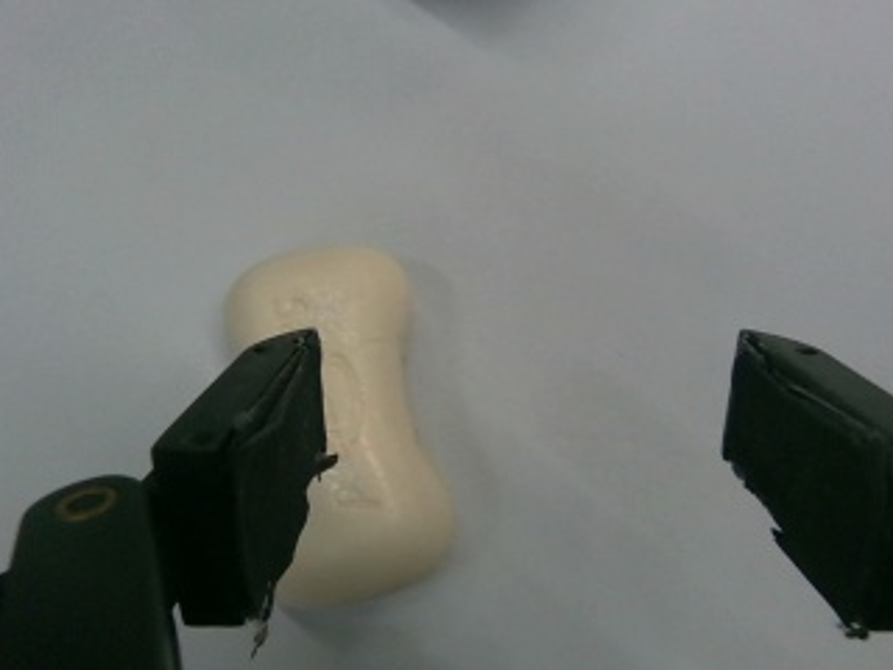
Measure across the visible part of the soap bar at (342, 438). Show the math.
Actual size: about 8.7 cm
Edges: (309, 253), (372, 597)
Size in pixels = sqrt((372 - 309)^2 + (597 - 253)^2) = 350 px
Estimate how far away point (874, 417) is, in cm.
7.0
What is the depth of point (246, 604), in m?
0.068
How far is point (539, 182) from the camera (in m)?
0.205
